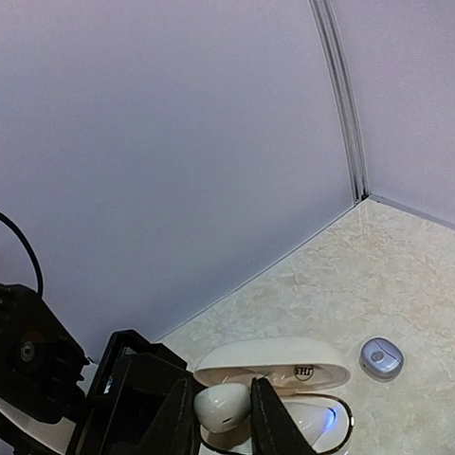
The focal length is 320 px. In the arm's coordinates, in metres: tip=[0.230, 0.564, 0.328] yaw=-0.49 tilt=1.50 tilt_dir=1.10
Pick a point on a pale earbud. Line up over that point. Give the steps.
Pale earbud: pixel (221, 405)
Going straight down, the gripper lands: below the image
Error right in the image ~ 0.003 m
Error up in the image ~ -0.011 m, after correcting for the viewing angle (in raw pixels, the point is above the landing spot)
Image right, in the arm's axes = (cos(yaw), sin(yaw)) = (cos(-0.49), sin(-0.49)) = (0.882, -0.471)
Image up, in the arm's axes = (-sin(yaw), cos(yaw)) = (0.471, 0.882)
Move = error right * image right + error up * image up = 0.003 * (0.882, -0.471) + (-0.011) * (0.471, 0.882) = (-0.003, -0.011) m
New position = tip + move = (0.230, 0.564) + (-0.003, -0.011) = (0.227, 0.553) m
Distance to move = sqrt((-0.003)**2 + (-0.011)**2) = 0.011 m
Lined up already (within 0.02 m)? 0.011 < 0.02, so yes
